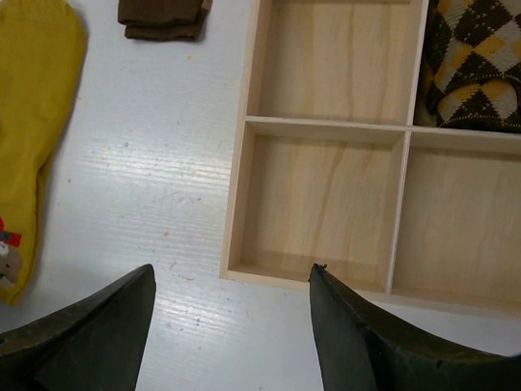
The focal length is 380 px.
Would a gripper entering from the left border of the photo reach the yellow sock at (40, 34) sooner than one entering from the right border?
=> yes
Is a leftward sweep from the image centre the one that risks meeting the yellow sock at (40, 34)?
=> yes
